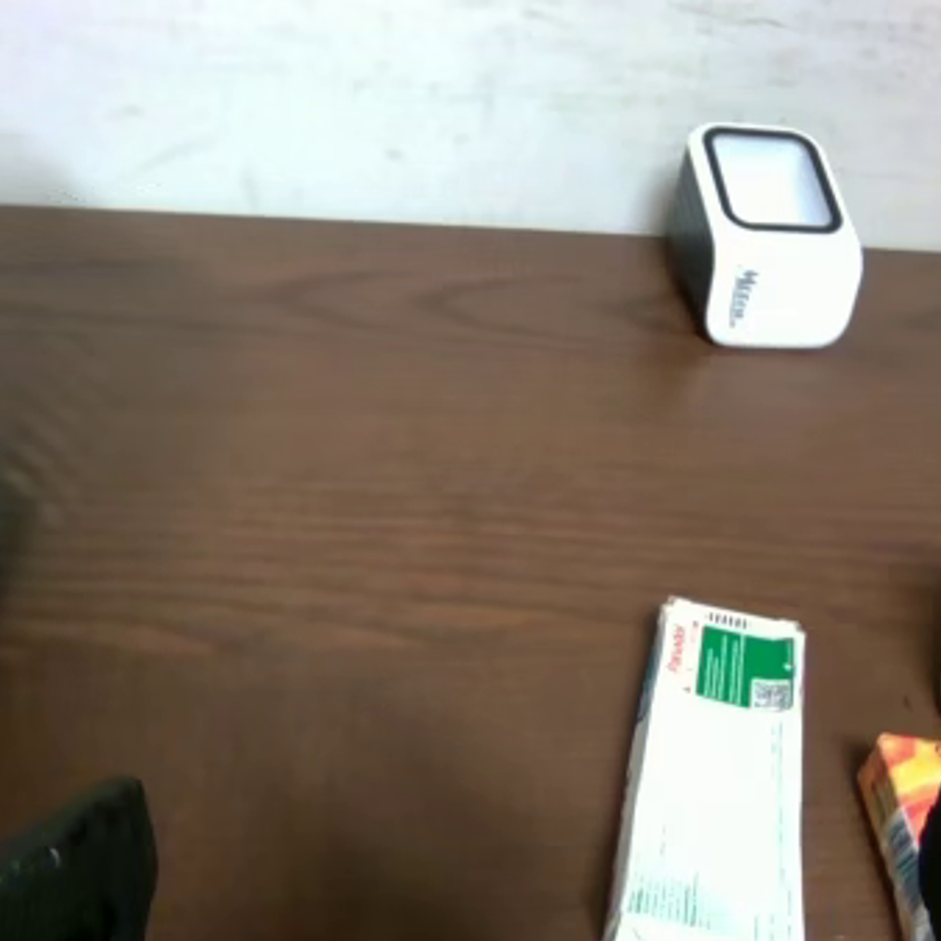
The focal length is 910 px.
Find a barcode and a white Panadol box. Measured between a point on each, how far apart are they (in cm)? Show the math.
Barcode: pixel (769, 694), depth ~ 31.0 cm
White Panadol box: pixel (708, 886), depth ~ 25.5 cm
Offset across the image ~ 5.3 cm
Depth offset = 31.0 - 25.5 = 5.5 cm
Distance = sqrt(offset across the image**2 + depth offset**2) = sqrt(5.3**2 + 5.5**2) = 7.6 cm
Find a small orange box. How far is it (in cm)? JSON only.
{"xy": [911, 764], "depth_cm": 28.7}
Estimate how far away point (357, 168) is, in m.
0.575
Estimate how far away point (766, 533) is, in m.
0.407
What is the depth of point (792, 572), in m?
0.390
